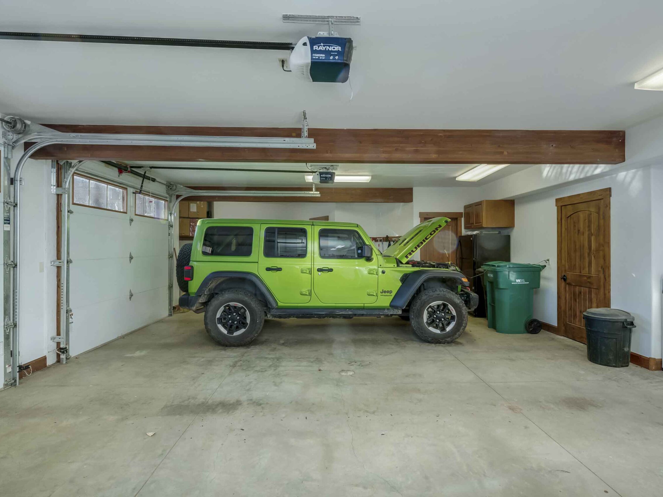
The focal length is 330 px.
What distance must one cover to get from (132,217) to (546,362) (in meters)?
6.68

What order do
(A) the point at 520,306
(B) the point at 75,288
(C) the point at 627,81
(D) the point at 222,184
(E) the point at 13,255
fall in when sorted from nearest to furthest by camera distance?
(C) the point at 627,81 < (E) the point at 13,255 < (B) the point at 75,288 < (A) the point at 520,306 < (D) the point at 222,184

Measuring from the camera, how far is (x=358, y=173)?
6.34 m

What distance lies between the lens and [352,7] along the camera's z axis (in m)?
1.98

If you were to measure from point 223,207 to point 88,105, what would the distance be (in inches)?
278

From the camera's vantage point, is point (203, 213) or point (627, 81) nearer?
point (627, 81)

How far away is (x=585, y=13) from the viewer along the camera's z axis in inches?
79.3

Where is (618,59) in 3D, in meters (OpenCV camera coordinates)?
(2.19, -1.44, 2.51)

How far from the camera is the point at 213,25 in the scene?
2.16 m

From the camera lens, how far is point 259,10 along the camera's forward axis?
2.02 metres

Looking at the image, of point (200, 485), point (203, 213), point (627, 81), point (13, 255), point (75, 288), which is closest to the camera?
point (200, 485)

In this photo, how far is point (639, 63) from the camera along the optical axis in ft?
8.40

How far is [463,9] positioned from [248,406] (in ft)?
11.3

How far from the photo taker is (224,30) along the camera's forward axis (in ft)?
7.25

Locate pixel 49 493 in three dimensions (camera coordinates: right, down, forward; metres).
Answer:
(-1.67, 1.46, 2.00)

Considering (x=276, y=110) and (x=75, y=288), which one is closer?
(x=276, y=110)

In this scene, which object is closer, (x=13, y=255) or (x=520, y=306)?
(x=13, y=255)

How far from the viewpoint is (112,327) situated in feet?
17.5

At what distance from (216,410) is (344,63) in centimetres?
300

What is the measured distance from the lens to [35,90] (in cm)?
305

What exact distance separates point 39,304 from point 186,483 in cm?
332

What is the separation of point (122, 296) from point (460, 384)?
17.3 ft

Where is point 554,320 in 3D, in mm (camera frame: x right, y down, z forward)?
(3821, 1223, 5650)
